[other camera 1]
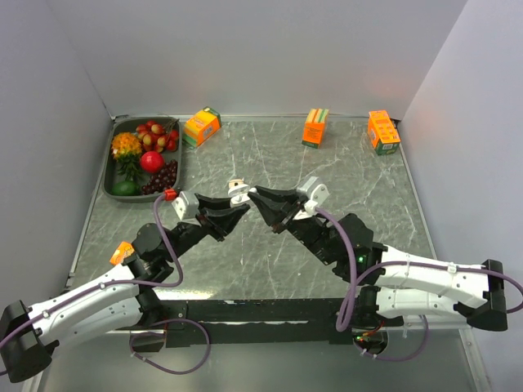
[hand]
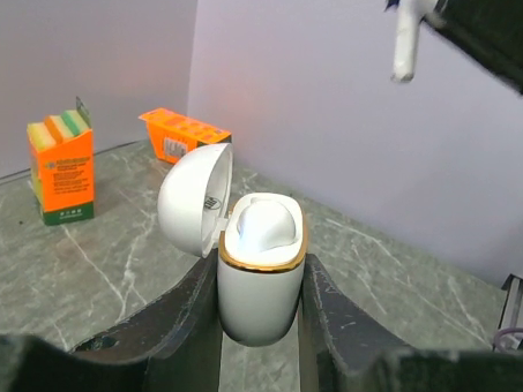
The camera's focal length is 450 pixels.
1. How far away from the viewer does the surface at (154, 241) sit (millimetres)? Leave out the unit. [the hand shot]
648
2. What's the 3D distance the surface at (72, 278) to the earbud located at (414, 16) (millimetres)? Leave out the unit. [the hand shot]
543
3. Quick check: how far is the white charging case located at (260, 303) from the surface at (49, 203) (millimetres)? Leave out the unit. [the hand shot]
586
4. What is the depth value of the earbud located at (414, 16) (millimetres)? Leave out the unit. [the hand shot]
115
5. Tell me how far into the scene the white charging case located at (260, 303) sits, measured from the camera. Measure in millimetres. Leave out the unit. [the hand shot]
111
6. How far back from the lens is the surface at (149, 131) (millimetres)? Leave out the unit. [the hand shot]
847
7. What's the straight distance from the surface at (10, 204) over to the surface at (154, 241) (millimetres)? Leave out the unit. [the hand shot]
217
